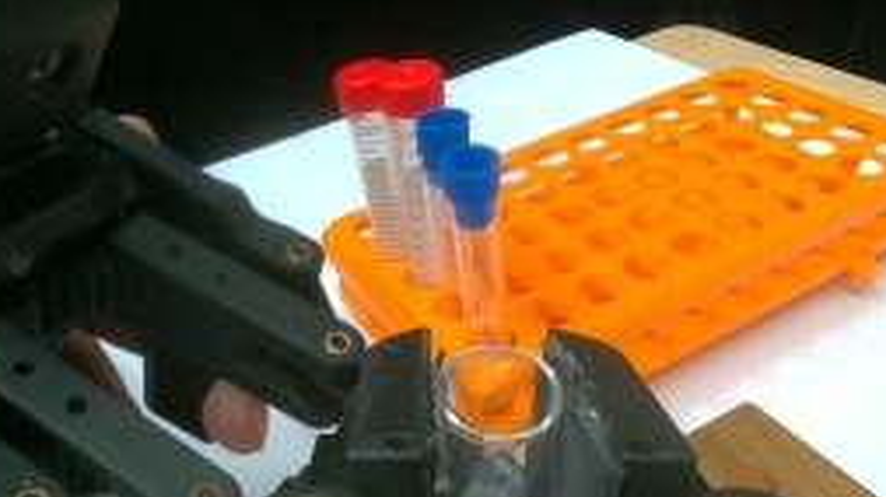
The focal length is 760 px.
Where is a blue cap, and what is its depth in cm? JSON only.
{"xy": [471, 162], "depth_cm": 21.0}
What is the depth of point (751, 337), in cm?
30.9
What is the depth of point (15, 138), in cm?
12.9
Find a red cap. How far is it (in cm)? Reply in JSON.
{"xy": [358, 78], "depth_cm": 24.6}
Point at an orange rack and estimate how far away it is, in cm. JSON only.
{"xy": [719, 197], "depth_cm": 30.2}
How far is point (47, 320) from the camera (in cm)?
13.8
